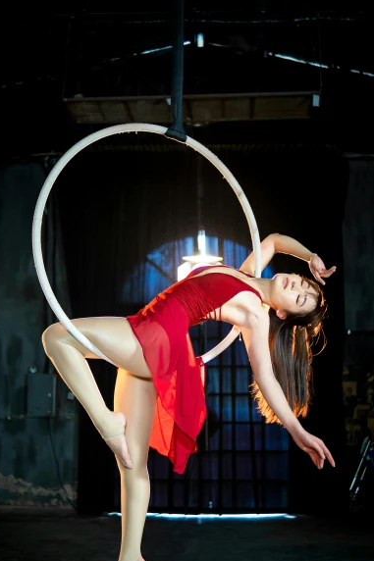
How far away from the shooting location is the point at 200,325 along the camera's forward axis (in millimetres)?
8115

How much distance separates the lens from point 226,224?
8.32m

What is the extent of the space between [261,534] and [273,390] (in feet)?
16.2

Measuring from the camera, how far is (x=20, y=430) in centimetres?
853

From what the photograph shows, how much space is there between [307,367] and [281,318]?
0.92 ft

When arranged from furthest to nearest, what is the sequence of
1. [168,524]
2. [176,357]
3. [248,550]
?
1. [168,524]
2. [248,550]
3. [176,357]

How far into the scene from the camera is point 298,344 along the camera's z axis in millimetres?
3017

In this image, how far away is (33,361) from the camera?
8.67 metres

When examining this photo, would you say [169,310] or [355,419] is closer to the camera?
[169,310]

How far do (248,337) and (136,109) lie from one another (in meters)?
3.92

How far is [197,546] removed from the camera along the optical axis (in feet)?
21.0

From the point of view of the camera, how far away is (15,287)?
29.0 feet

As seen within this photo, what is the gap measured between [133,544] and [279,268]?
587 cm

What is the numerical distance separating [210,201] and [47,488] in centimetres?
403

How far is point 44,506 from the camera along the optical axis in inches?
329

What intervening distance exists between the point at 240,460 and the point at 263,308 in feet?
18.3

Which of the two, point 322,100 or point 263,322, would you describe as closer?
point 263,322

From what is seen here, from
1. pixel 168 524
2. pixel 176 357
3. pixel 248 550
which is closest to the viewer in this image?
pixel 176 357

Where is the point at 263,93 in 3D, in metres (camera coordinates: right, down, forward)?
(0.63, -1.54, 5.70)

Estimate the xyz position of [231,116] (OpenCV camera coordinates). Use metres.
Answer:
(0.41, -1.51, 6.37)

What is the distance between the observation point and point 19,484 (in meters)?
8.46

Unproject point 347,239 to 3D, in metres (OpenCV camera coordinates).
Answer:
(2.00, -0.51, 8.71)
